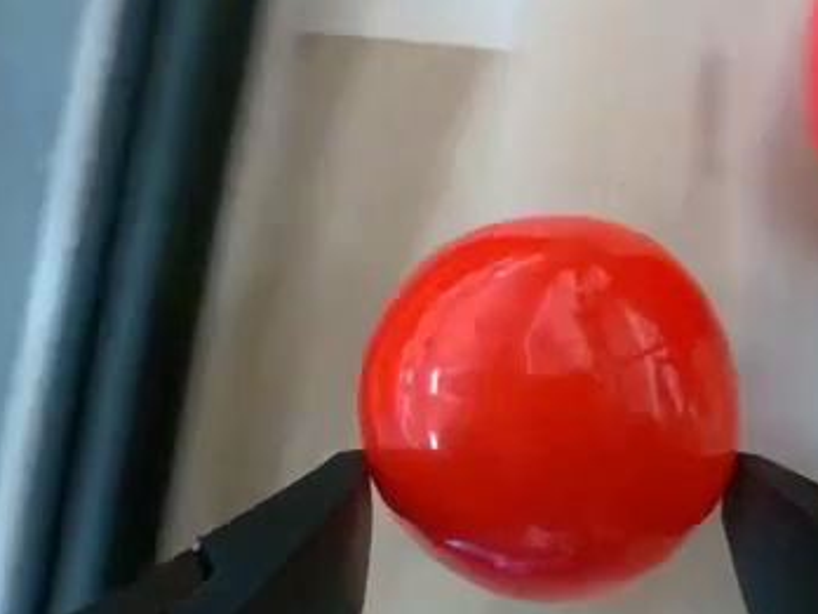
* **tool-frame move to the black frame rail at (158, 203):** 7.2 cm left, 3.3 cm up, 4.9 cm forward.
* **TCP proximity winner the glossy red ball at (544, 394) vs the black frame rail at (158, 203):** The glossy red ball.
